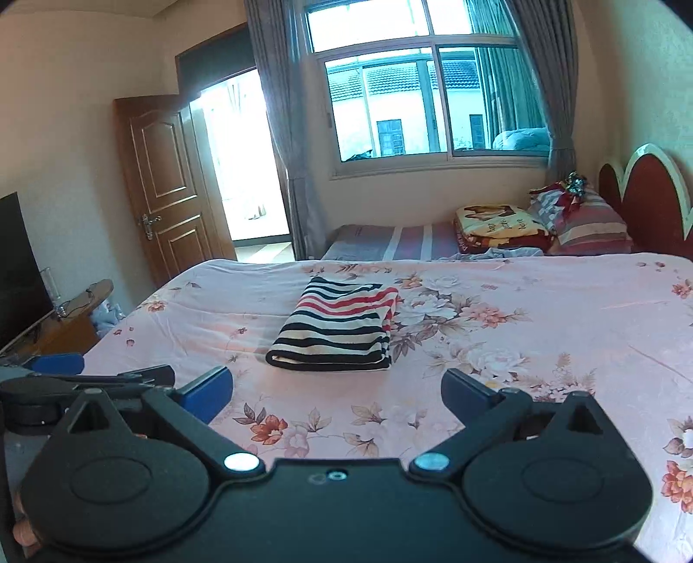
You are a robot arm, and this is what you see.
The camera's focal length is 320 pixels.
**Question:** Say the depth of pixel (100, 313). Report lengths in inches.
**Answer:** Pixel (100, 313) sits about 55.2 inches away.

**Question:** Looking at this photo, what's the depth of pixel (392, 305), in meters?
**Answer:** The camera is 0.713 meters from pixel (392, 305).

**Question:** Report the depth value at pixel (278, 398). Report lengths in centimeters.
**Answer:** Its depth is about 51.4 centimeters.

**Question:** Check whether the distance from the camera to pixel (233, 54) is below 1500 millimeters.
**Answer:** nope

